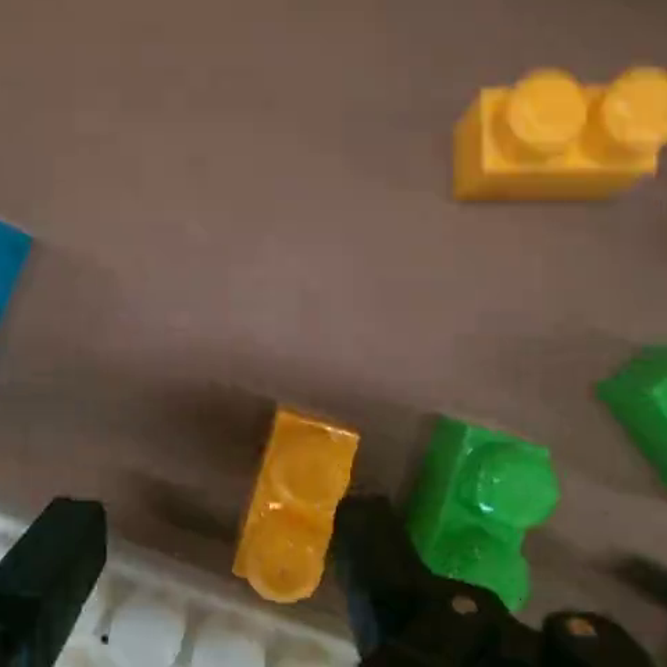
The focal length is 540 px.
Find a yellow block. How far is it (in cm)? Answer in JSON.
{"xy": [310, 452], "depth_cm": 17.9}
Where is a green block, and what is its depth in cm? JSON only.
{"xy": [485, 487], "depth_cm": 17.8}
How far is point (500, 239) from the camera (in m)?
0.230
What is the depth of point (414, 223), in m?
0.232
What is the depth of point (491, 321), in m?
0.230
